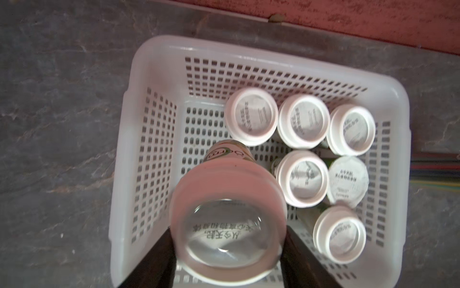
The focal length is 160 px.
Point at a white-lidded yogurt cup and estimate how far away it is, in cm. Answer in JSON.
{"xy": [251, 108], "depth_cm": 21.6}
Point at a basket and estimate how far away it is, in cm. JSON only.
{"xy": [187, 73], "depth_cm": 20.1}
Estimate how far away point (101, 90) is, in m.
0.260
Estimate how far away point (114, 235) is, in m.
0.161
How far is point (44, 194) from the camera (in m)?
0.245
